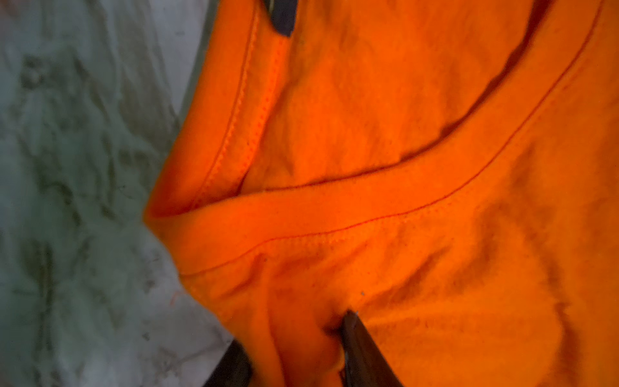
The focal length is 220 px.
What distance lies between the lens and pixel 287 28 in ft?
0.23

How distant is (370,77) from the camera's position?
0.249ft

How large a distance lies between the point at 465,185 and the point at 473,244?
25 millimetres

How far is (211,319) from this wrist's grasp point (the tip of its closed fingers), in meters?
0.04

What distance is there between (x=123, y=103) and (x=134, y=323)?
0.09m

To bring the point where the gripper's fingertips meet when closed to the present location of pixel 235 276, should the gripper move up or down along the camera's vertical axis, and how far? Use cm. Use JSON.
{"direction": "up", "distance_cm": 2.3}

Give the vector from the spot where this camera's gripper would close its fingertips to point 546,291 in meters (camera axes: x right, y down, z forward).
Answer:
(0.109, -0.011, 0.003)

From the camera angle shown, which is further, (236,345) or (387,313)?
(387,313)

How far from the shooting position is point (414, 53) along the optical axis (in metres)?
0.08

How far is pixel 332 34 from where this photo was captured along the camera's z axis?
72 millimetres

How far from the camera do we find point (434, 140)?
0.08 meters

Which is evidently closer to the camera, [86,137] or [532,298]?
[86,137]

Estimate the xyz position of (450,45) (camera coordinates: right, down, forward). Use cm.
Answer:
(5.2, -5.2, 7.8)

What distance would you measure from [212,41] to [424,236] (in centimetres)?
10.4

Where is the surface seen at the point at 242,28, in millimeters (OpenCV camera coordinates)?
(-21, -52, 70)

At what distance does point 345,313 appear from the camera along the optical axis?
0.295ft

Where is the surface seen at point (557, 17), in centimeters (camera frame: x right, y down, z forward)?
(8.8, -6.0, 7.6)

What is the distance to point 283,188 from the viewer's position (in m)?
0.08

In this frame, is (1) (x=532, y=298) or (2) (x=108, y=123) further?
(1) (x=532, y=298)

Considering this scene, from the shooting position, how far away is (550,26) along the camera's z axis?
3.03 inches

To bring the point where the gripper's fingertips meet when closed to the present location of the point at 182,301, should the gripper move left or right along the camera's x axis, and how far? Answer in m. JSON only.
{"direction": "left", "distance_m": 0.054}

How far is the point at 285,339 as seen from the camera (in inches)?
3.27

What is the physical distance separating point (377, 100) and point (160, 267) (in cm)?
10.6

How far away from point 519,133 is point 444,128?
0.101 ft
